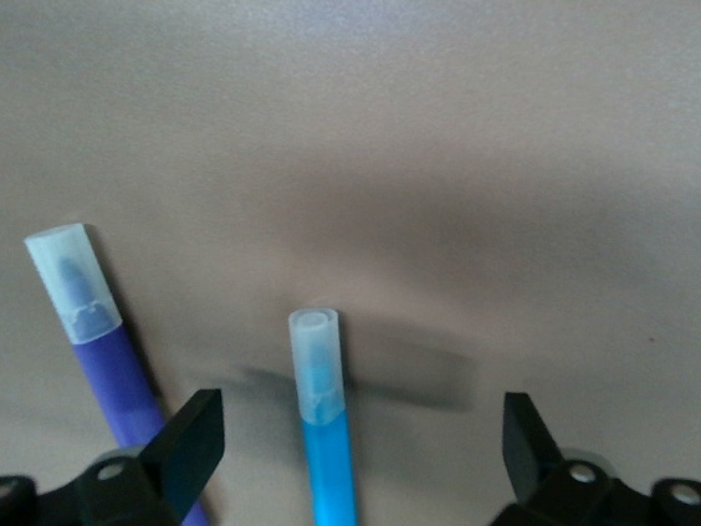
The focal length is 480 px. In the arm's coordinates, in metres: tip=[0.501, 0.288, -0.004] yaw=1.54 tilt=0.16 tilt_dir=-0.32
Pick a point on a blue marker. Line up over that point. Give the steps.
Blue marker: at (62, 253)
Going straight down, the gripper lands at: (369, 399)
Offset right in the image ≈ -0.092 m
Offset up in the image ≈ 0.056 m
Image right, in the arm's axes = (cos(yaw), sin(yaw)) = (cos(1.54), sin(1.54)) = (0.031, 1.000)
Image up, in the arm's axes = (-sin(yaw), cos(yaw)) = (-1.000, 0.031)
Move = offset right × image right + offset up × image up = -0.092 × (0.031, 1.000) + 0.056 × (-1.000, 0.031) = (-0.059, -0.090) m
New position = tip + move = (0.501, 0.288) + (-0.059, -0.090) = (0.442, 0.198) m
Length of the move = √((-0.059)² + (-0.090)²) = 0.108 m
Lined up before moving (within 0.02 m)? 0.108 ≥ 0.02, so no
